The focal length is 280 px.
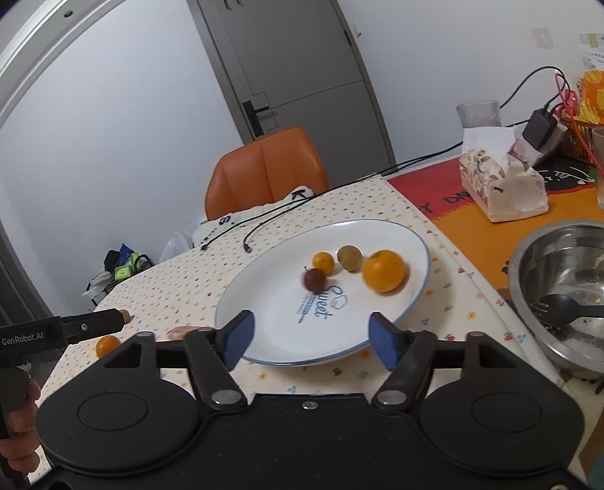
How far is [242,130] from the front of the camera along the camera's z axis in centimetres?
160.4

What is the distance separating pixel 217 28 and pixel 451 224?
1.819 meters

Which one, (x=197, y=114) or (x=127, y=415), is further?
(x=197, y=114)

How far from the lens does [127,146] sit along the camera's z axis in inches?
60.69

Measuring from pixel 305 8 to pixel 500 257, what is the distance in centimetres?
186.8

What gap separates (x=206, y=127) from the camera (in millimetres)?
1576

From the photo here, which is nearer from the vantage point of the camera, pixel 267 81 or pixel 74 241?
pixel 267 81

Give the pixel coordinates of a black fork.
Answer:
(558,310)

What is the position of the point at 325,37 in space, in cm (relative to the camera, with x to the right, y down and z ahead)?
(9.2, -132.0, 139.3)

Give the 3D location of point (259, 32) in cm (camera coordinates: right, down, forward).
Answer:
(-31.6, -133.6, 133.8)

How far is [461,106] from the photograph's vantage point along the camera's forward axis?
36.2cm

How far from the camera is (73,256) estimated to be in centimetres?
179.4

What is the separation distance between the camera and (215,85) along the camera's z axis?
1.469m

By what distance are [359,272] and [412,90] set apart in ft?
3.915

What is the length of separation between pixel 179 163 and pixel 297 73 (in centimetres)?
94.8

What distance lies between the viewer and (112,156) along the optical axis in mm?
1548

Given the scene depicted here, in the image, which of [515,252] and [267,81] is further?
[267,81]

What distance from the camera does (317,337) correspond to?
0.235m
